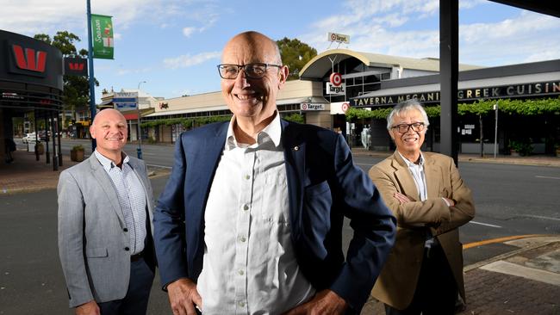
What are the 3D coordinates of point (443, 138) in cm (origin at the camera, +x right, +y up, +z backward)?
(146, 17, -382)

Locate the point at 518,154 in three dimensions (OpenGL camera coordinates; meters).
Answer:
(13.08, 0.17, -23.55)

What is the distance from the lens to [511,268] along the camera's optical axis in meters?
5.12

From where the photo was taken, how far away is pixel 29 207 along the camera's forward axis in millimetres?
10531

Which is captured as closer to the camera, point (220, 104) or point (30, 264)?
point (30, 264)

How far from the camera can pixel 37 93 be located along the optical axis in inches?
732

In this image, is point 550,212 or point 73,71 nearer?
point 550,212

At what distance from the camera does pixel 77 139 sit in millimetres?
75500

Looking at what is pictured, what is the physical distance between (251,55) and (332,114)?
3592 centimetres

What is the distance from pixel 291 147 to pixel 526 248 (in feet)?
18.2

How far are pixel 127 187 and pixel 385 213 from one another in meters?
1.76

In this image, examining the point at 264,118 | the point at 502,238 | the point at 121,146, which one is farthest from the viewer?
the point at 502,238

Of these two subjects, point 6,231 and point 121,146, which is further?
point 6,231

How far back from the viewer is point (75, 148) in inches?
979

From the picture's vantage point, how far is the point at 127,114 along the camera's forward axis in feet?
69.4

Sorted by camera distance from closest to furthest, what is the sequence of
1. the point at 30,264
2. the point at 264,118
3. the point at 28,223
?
the point at 264,118, the point at 30,264, the point at 28,223

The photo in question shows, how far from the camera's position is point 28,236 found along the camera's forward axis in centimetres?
748

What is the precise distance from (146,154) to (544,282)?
30.9m

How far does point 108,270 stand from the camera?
102 inches

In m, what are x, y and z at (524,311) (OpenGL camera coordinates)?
(2.24, -1.41, -3.93)

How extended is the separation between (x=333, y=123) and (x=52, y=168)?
23.8 meters

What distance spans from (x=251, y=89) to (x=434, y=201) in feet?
5.18

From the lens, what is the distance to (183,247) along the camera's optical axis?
197 cm
